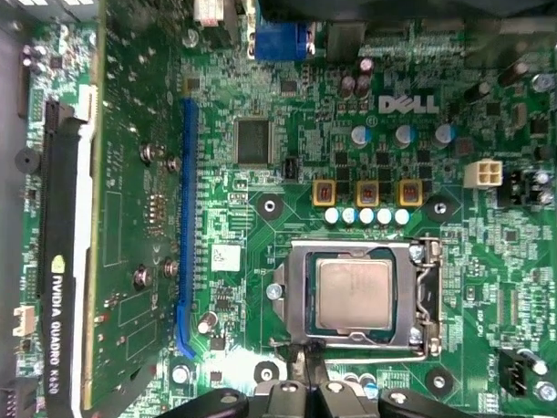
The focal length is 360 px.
**Where in the image can you see the cpu?**
<355, 292>

**Depth of the green motherboard at pixel <263, 95> from the viewer?**
6.6 inches.

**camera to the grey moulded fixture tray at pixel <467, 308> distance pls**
Not in frame.

**Give the 3D distance separating the spot at <550, 252> and the spot at <396, 293>.**
2.7 inches.

